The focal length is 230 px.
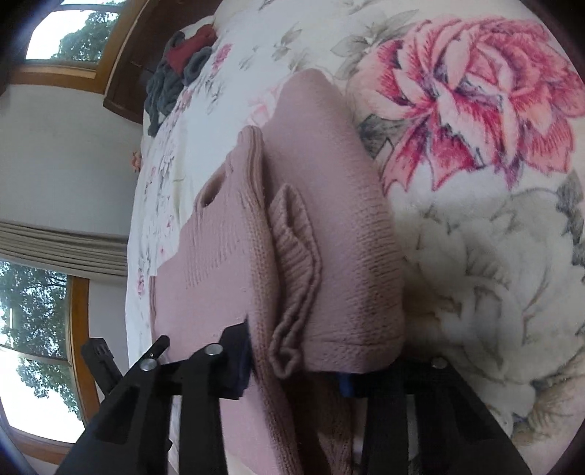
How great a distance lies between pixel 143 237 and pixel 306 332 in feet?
2.467

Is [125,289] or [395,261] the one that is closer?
[395,261]

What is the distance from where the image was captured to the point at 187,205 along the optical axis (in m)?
0.334

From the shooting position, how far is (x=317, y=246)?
9.1 centimetres

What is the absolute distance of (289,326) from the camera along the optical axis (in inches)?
3.43

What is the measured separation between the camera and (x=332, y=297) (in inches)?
3.13

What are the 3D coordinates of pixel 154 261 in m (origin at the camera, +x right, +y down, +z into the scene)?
(-0.336, 0.030, 0.468)

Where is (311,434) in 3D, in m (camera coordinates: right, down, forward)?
(0.009, 0.091, 0.082)

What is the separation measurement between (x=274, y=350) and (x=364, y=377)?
37 millimetres

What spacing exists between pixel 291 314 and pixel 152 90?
48.90 inches

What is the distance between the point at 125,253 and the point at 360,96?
162.2 cm

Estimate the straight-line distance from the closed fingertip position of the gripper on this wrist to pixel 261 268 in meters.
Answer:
0.046

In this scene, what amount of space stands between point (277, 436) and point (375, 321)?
7.1 cm

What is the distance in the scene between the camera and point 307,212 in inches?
3.84

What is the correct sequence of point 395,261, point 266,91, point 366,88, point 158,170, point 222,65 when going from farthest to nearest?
point 158,170 → point 222,65 → point 266,91 → point 366,88 → point 395,261

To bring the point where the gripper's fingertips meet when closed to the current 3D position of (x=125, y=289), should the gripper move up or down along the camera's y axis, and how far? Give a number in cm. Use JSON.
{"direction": "down", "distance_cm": 24.0}

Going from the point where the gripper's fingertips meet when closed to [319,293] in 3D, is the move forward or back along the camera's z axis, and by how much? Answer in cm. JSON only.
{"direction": "back", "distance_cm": 4.4}

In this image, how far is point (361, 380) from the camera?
0.066 metres

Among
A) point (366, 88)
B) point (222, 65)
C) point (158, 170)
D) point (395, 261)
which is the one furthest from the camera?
point (158, 170)

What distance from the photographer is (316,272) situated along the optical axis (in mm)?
87

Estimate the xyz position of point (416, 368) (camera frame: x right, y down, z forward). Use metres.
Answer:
(0.046, 0.045, 0.066)

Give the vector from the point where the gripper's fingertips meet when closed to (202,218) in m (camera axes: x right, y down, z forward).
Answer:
(-0.092, -0.066, 0.078)

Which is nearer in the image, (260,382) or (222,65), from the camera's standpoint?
(260,382)

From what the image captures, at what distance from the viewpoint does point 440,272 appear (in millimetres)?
68

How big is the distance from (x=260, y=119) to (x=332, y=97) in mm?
106

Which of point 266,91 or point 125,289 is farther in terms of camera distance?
point 125,289

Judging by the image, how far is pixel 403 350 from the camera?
0.078m
